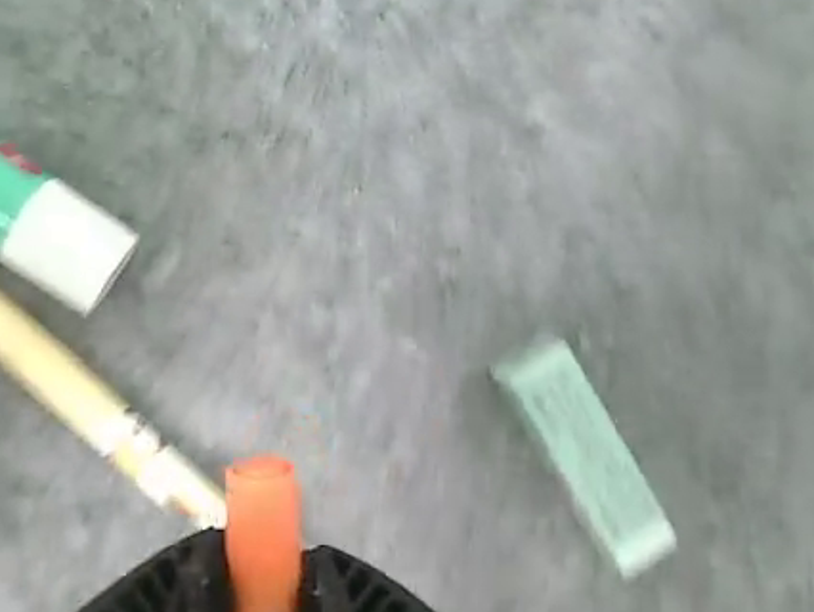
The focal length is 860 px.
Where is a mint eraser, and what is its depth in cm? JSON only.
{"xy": [581, 454], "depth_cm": 21.6}
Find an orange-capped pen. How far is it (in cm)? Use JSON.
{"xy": [262, 526], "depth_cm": 12.1}
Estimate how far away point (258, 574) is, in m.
0.123
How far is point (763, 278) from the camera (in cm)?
21.6
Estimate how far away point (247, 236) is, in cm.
19.9
